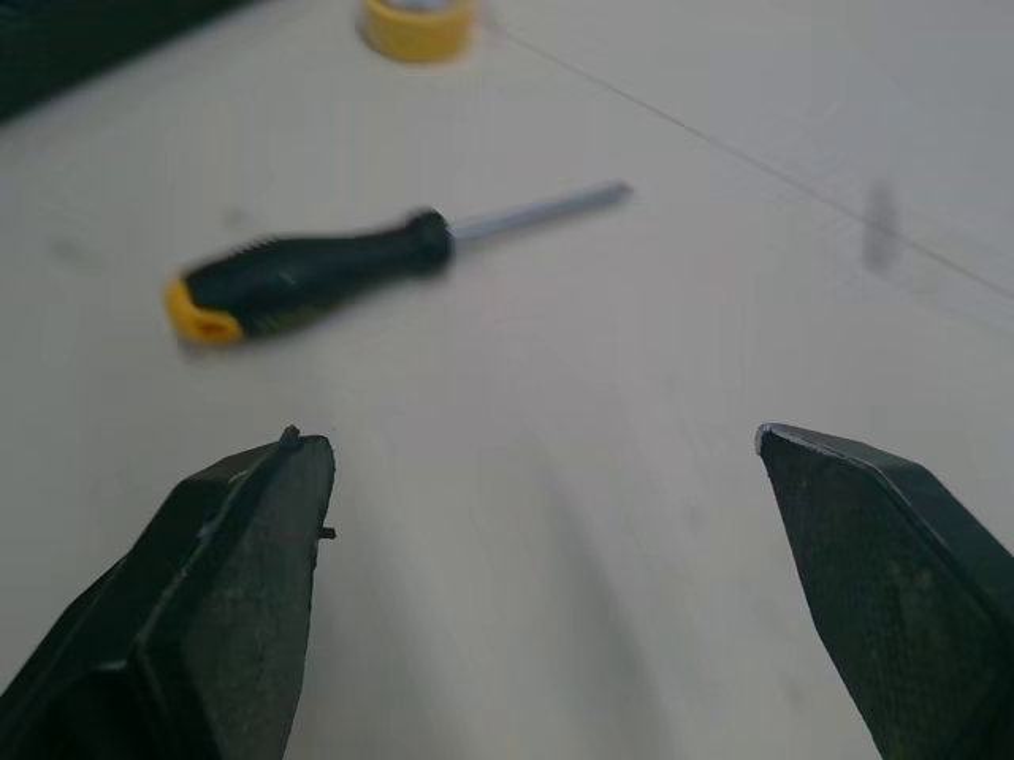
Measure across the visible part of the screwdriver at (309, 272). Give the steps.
Real span ≈ 12.1 cm
Opposite edges: (169, 316), (543, 201)
Span in the image = sqrt((543 - 169)^2 + (316 - 201)^2) = 391 px
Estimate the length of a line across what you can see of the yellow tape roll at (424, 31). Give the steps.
Real span ≈ 4.2 cm
Opposite edges: (365, 31), (469, 31)
Span in the image = 469 - 365 = 104 px
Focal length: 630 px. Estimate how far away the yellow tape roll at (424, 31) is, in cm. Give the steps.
Depth = focal length * real span / span in the image = 630 * 4.2 / 104 = 25.4 cm
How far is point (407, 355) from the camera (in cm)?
17.9
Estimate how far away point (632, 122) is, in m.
0.237
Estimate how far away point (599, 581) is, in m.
0.151
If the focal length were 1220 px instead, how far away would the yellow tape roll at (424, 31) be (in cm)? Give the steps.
Depth = focal length * real span / span in the image = 1220 * 4.2 / 104 = 49.3 cm
